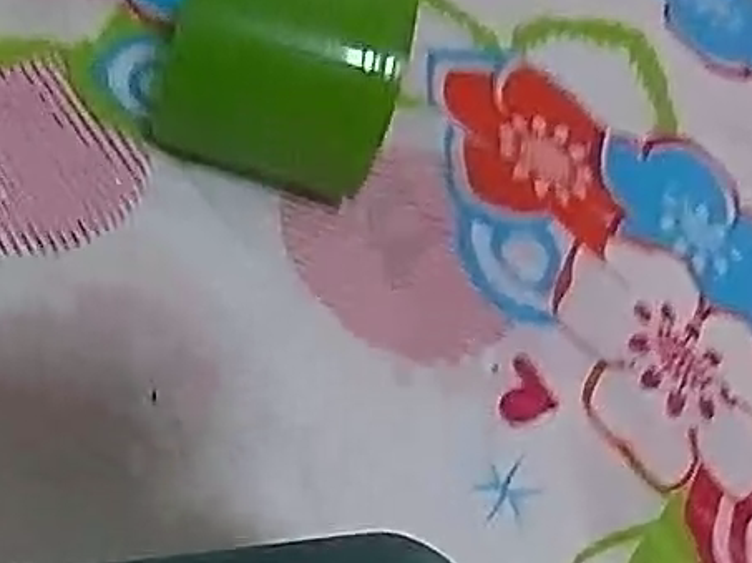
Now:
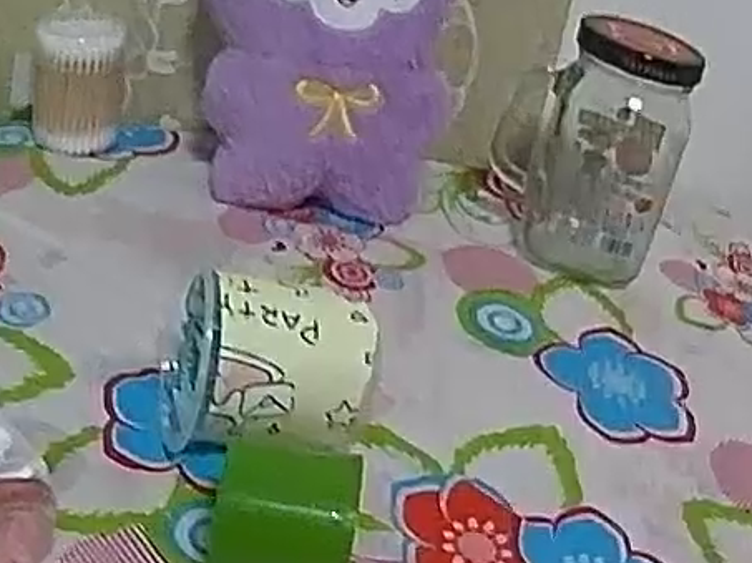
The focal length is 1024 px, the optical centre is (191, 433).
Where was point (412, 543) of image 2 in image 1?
[458, 135]
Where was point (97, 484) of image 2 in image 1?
out of view
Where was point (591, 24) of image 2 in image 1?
out of view
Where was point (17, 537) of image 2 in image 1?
out of view
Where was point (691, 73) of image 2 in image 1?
out of view
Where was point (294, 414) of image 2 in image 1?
out of view
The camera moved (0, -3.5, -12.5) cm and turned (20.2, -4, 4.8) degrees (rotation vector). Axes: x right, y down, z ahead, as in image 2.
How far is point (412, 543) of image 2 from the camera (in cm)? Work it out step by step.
Match in image 1: (458, 135)
Lens distortion: too large to triangulate
Depth ≈ 38.4 cm
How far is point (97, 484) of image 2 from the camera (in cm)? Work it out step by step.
Match in image 1: out of view, so can't triangulate
Depth ≈ 39.2 cm
